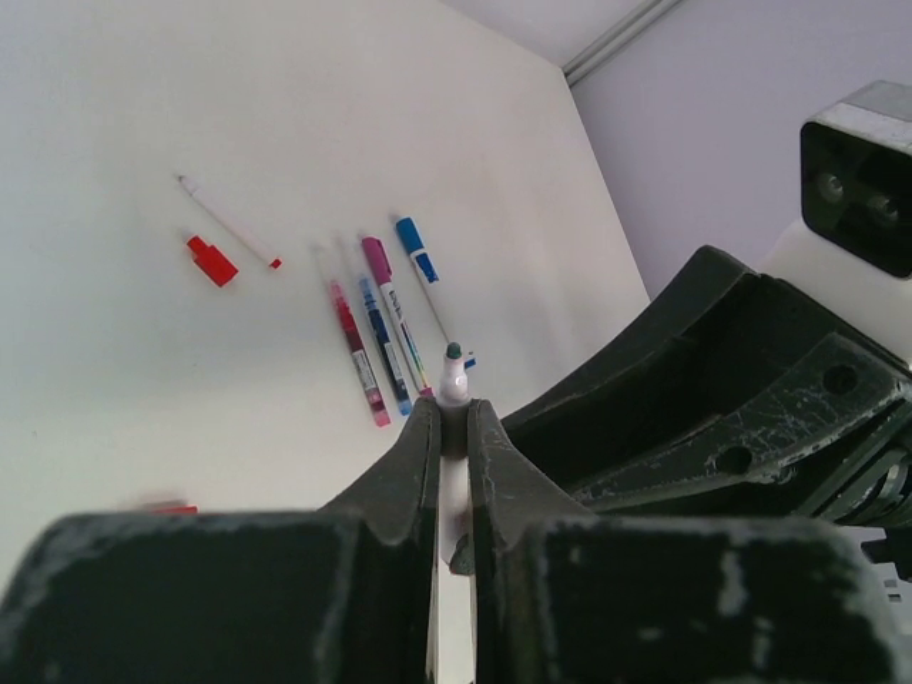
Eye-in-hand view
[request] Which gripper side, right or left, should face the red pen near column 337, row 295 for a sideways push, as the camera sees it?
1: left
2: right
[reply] 1
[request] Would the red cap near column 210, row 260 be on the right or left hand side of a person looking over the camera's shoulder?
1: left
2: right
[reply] 1
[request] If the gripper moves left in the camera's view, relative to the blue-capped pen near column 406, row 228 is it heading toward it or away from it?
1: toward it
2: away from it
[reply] 1
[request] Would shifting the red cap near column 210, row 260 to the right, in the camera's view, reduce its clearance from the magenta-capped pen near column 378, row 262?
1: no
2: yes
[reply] 2
